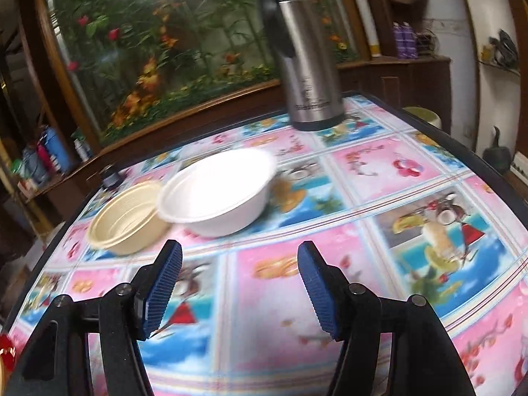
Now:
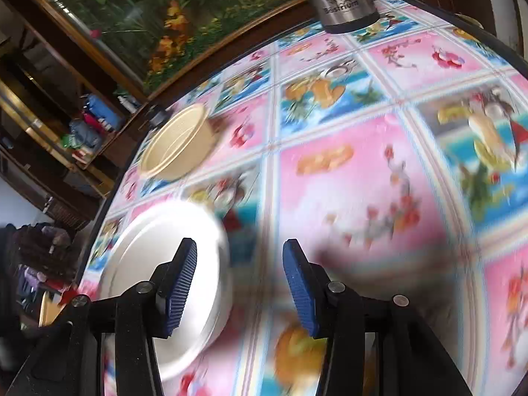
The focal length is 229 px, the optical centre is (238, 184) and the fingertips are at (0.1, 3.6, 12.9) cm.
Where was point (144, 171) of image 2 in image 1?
[94, 239]
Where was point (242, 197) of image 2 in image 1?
[196, 291]
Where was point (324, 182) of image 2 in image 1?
[282, 287]
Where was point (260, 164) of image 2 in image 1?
[216, 261]
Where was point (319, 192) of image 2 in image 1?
[277, 296]
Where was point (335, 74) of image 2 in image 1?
[298, 175]
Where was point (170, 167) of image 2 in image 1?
[122, 244]
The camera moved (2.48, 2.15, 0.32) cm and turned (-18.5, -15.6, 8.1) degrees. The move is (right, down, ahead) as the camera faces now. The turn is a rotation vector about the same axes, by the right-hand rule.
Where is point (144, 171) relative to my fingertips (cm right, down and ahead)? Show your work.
Same point in image 1: (94, 239)
Lens distortion: too large to triangulate
Depth by eye: about 33.3 cm
Right of the camera: about -14.5 cm
Down from the camera: about -2.0 cm
From the fingertips = (right, down, depth) - fingertips = (-14.5, -2.0, 33.3) - (0.1, 3.6, 12.9) = (-14.6, -5.6, 20.4) cm
Between the fingers? no
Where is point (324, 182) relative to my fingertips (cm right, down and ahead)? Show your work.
Same point in image 1: (282, 287)
Lens distortion: small
With the camera's turn undone = (282, 287) rotated by (18.5, 15.6, -8.1) degrees = (355, 201)
Parallax in x = 355 - 324 = 31 px
Pixels from centre = 355 - 238 = 117 px
Depth = (focal length * move right - pixels from centre * move ahead) / parallax = (229 * 2.48 - 117 * 0.32) / 31 = (567.92 - 37.44) / 31 = 530.48 / 31 = 17.1 cm
Right of the camera: about 6.8 cm
Down from the camera: about -0.1 cm
From the fingertips = (right, down, depth) - fingertips = (6.8, -0.1, 17.1) - (0.1, 3.6, 12.9) = (6.7, -3.7, 4.2) cm
Between the fingers? no
